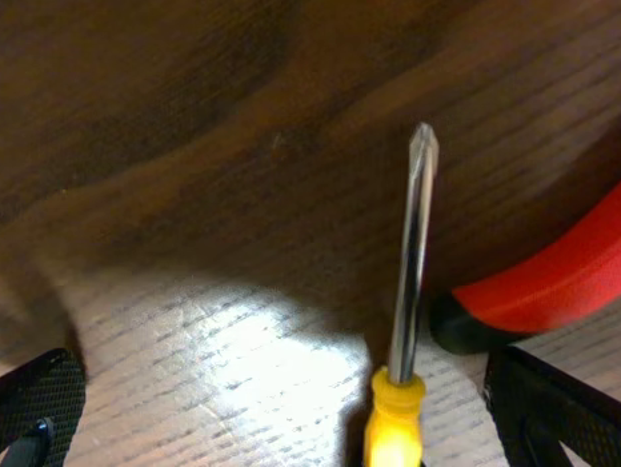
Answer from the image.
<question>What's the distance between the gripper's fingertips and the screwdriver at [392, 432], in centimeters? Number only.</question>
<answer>2.6</answer>
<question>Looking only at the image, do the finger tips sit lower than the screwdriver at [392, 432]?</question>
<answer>no</answer>
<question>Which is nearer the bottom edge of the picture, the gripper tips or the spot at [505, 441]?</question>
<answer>the spot at [505, 441]</answer>
